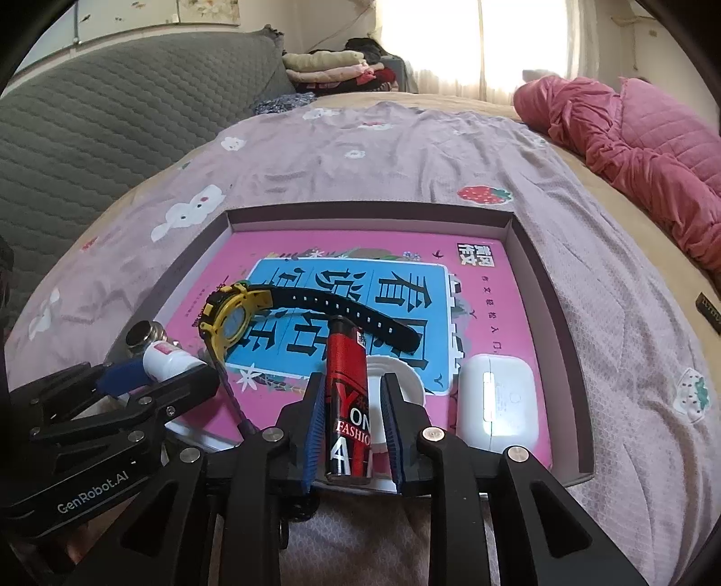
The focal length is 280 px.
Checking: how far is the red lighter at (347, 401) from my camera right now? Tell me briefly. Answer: Measured from the camera, the red lighter at (347, 401) is 109 mm away.
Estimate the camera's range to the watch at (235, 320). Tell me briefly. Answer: Along the camera's viewing axis, the watch at (235, 320) is 167 mm out.
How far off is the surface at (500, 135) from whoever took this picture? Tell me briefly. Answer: The surface at (500, 135) sits 492 mm from the camera.
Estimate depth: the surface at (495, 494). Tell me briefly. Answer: In camera coordinates, the surface at (495, 494) has a depth of 60 mm.
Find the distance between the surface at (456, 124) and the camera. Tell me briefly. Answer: The camera is separated from the surface at (456, 124) by 548 mm.
